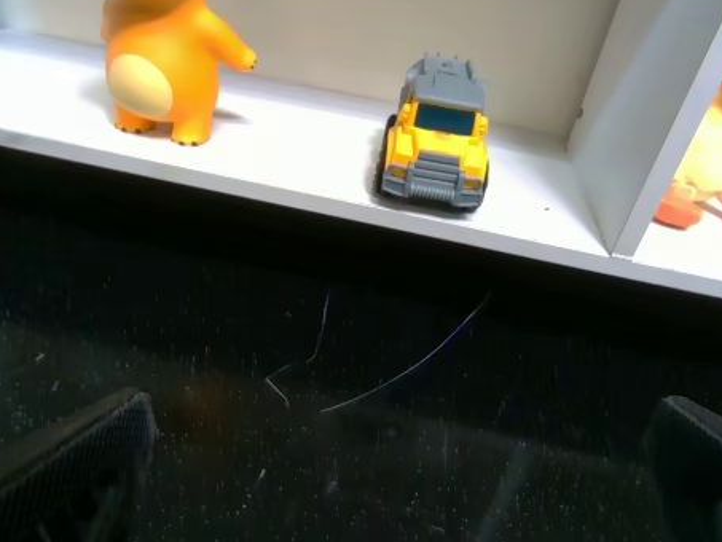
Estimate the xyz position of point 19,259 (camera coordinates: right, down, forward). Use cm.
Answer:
(-23.4, -0.8, 35.6)

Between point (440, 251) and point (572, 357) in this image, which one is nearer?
point (572, 357)

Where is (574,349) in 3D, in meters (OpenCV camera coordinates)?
(0.148, 0.055, 0.354)

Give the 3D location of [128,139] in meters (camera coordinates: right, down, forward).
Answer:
(-0.144, -0.082, 0.321)

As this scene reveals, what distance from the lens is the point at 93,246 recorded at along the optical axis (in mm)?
380

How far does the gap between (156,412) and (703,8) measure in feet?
1.088

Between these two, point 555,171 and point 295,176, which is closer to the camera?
point 295,176

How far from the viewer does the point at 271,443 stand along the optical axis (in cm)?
26.3

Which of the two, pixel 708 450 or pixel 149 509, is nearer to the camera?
pixel 708 450

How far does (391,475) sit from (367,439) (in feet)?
0.077

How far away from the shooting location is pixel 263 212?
17.73 inches

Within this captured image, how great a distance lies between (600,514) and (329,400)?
149mm

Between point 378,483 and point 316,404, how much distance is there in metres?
0.057

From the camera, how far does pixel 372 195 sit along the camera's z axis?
0.998 ft

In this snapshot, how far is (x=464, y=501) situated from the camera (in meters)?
0.250

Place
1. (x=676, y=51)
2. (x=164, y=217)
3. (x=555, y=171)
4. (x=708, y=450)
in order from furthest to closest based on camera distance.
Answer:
(x=164, y=217), (x=555, y=171), (x=676, y=51), (x=708, y=450)

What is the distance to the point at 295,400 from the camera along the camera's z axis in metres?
0.287

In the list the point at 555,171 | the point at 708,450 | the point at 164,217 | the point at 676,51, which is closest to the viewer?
the point at 708,450

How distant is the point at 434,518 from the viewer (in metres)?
0.240

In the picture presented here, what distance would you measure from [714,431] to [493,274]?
340mm

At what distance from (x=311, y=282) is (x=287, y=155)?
0.095m

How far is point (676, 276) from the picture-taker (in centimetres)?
28.0

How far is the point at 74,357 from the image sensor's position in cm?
29.2
